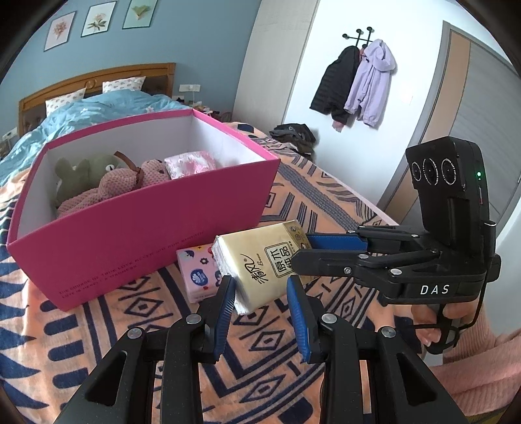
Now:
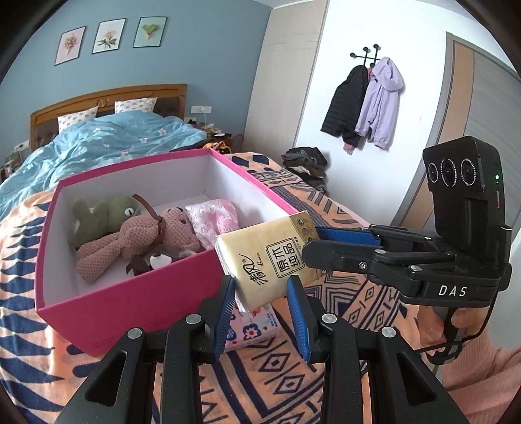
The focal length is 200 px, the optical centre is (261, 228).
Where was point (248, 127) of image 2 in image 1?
[237, 105]
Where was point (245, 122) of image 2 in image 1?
[234, 99]
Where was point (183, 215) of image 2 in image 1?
[162, 166]
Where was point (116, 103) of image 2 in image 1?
[104, 83]
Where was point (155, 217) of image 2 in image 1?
[134, 169]
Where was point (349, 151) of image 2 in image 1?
[338, 128]
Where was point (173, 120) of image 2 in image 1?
[161, 98]
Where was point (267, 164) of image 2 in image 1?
[252, 132]
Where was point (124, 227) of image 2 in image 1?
[103, 179]
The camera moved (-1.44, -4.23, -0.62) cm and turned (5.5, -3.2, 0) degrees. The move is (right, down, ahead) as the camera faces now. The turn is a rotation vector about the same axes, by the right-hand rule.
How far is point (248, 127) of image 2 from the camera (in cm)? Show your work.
In image 1: (237, 105)
Lens distortion: too large to triangulate
Depth by eye ≈ 227.4 cm
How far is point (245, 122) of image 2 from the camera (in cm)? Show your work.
In image 1: (234, 99)
Lens distortion: too large to triangulate
Depth by eye ≈ 230.1 cm
